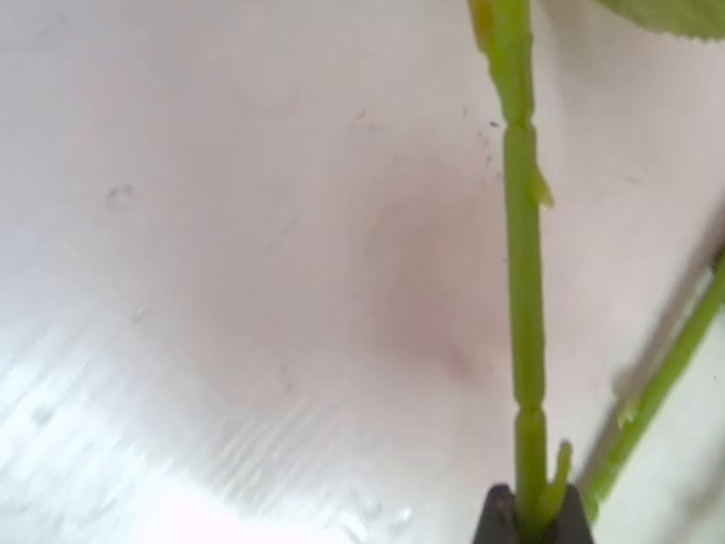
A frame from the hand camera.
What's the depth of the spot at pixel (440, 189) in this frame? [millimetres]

107 mm

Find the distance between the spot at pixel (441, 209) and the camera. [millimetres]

108 mm

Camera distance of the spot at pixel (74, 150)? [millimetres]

104 mm

